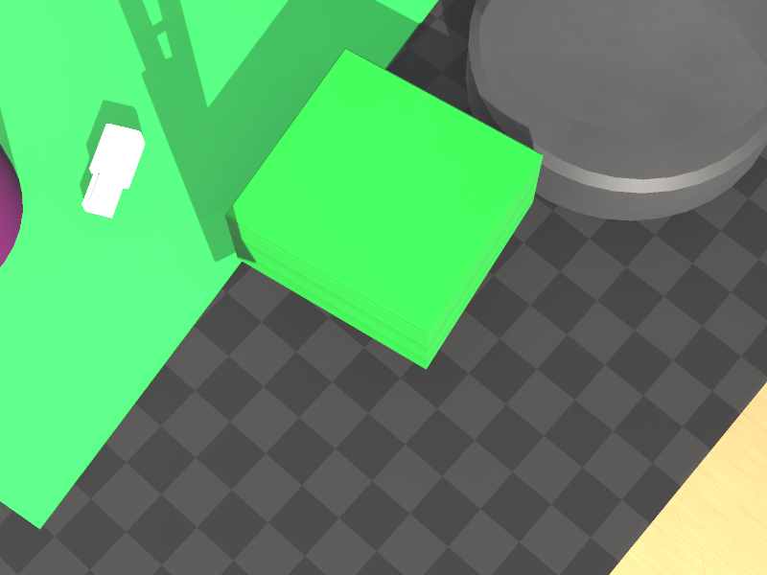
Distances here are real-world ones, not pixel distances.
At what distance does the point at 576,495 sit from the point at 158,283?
18.6cm

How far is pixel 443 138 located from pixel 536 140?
4.0cm

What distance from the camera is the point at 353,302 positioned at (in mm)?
523

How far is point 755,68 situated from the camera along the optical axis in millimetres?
450

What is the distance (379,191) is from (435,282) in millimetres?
42

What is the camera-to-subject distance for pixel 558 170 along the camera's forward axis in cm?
54.2

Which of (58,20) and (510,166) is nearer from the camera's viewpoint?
(510,166)

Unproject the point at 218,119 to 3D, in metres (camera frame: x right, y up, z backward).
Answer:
(-0.070, 0.071, -0.585)

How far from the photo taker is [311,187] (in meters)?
0.523

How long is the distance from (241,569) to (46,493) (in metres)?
0.081

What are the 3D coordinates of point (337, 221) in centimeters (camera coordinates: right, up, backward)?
(-1.7, 2.5, -51.8)

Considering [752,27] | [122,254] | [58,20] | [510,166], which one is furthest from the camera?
[58,20]

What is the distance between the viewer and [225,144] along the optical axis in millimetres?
581

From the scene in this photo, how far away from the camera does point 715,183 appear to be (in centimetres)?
54.9

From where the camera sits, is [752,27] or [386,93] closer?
[752,27]

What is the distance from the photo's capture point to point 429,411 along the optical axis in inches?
21.31

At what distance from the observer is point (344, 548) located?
0.523m
